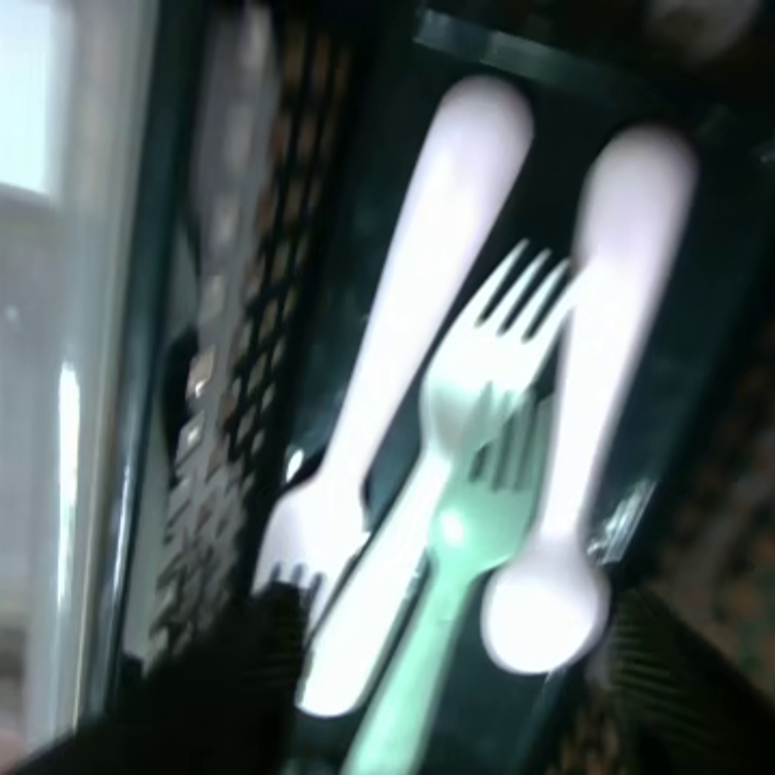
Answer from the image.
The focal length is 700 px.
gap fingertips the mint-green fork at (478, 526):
3.7 in
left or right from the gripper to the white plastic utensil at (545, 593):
right
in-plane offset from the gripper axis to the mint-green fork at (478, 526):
right: 0.2 in; down: 1.7 in
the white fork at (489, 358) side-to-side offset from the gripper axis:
right: 0.3 in
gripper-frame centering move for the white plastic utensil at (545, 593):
right: 1.0 in; down: 2.6 in
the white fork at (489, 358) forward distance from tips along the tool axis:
3.5 in
